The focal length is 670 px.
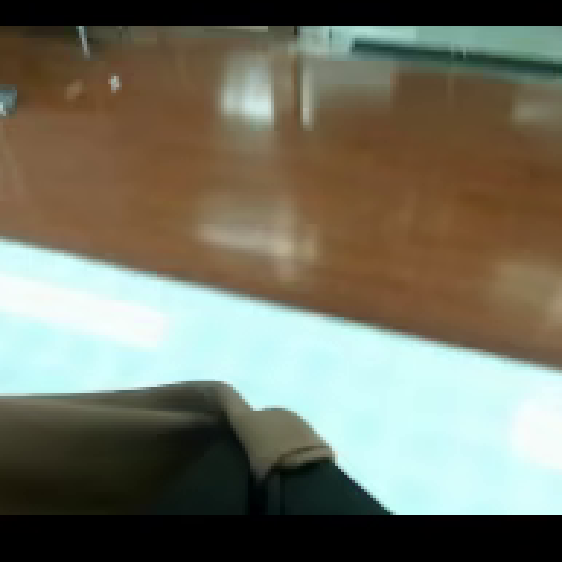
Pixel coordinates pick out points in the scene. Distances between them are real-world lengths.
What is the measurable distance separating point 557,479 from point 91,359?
0.590m

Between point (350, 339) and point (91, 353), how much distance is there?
35.1 cm

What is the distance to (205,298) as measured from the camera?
0.958 metres

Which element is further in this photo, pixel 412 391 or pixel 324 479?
pixel 412 391

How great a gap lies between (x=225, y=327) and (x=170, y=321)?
0.079 metres

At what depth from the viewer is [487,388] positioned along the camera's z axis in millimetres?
844

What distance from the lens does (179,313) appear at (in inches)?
36.99

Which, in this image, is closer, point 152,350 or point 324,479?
point 324,479

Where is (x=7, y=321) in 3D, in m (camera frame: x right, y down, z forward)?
(-0.389, 0.058, 0.933)

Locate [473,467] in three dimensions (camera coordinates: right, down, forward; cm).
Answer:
(22.0, 21.4, 76.8)

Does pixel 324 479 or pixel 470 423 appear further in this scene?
pixel 470 423

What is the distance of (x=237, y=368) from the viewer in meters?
0.869

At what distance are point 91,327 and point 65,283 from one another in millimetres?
104

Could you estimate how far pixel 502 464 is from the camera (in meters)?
0.768

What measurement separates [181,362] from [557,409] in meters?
0.473

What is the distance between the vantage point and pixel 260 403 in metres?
0.832

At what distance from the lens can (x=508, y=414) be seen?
2.680 ft

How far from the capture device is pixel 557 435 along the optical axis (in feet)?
2.612

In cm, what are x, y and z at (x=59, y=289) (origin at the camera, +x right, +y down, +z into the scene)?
(-32.8, 1.3, 97.8)

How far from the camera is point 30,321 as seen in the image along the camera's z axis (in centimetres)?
93.3

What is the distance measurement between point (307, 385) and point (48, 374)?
34.2 cm
